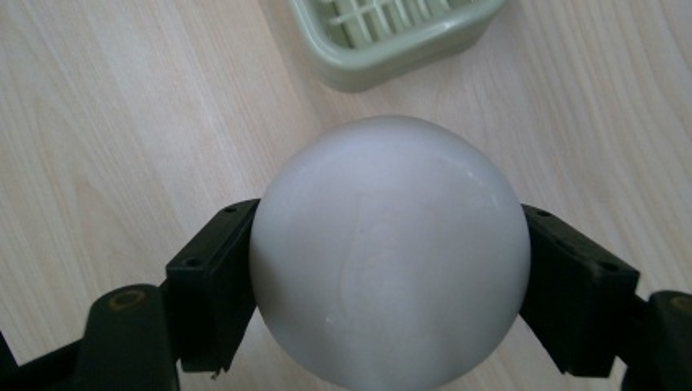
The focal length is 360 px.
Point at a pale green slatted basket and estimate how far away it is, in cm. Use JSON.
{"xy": [372, 38], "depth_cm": 14.8}
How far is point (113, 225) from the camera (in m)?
0.172
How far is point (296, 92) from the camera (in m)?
0.167
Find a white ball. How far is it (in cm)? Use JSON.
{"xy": [390, 258], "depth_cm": 7.1}
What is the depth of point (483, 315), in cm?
7.3
